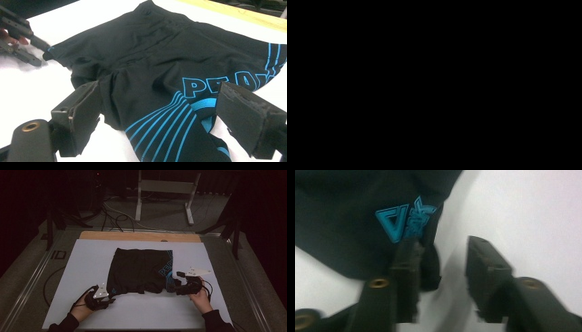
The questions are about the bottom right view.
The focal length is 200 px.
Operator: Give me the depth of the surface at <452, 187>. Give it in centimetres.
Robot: Looks like 12.9 cm.
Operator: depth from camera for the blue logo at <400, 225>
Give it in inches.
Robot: 4.3 in, roughly.
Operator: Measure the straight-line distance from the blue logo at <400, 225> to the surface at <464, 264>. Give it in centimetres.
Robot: I get 4.3 cm.
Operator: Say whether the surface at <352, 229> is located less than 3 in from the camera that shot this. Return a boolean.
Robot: False
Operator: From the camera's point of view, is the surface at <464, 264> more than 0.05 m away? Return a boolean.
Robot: True
